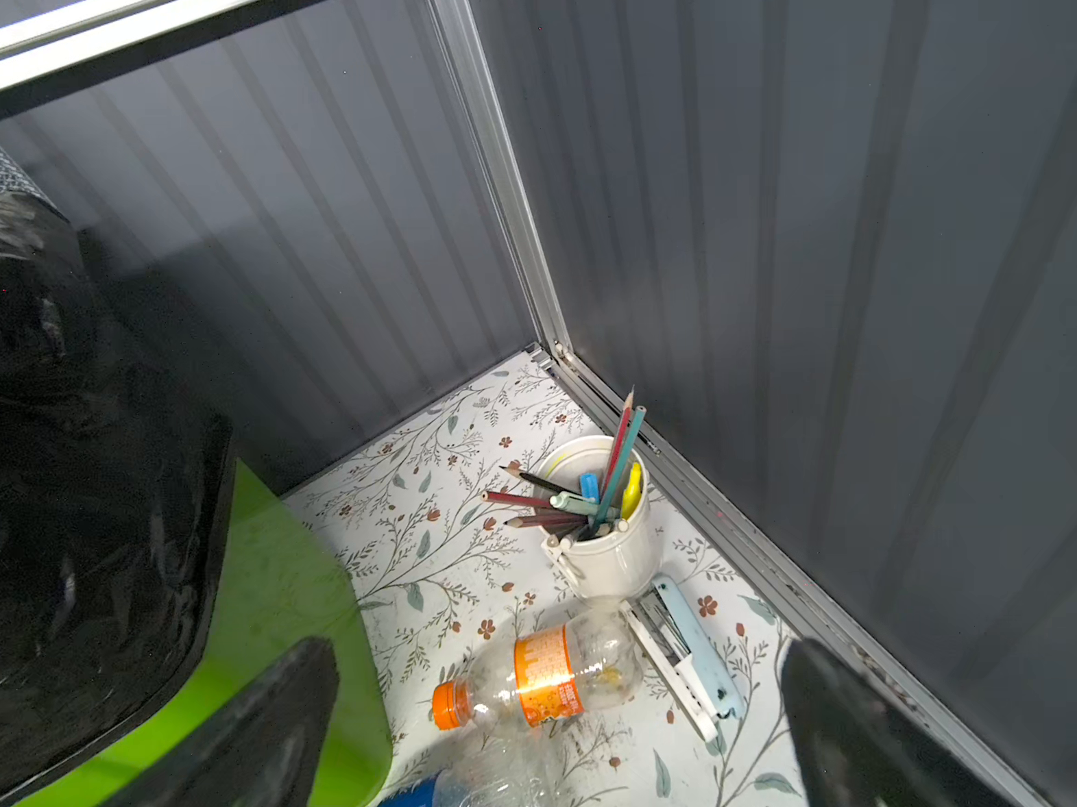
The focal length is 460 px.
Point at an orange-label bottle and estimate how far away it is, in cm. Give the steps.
Position in the image: (544, 683)
Edge pixels: (515, 684), (572, 671)
Apparent size = √((572 - 515)² + (684 - 671)²) = 58 px
Actual size ≈ 4.2 cm
Depth = focal length × actual size / apparent size = 460 × 4.2 / 58 = 33.3 cm
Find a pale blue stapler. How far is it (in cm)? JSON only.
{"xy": [687, 654], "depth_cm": 34.3}
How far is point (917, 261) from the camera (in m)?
0.193
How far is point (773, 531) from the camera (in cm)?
42.9
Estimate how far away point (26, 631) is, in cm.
16.5
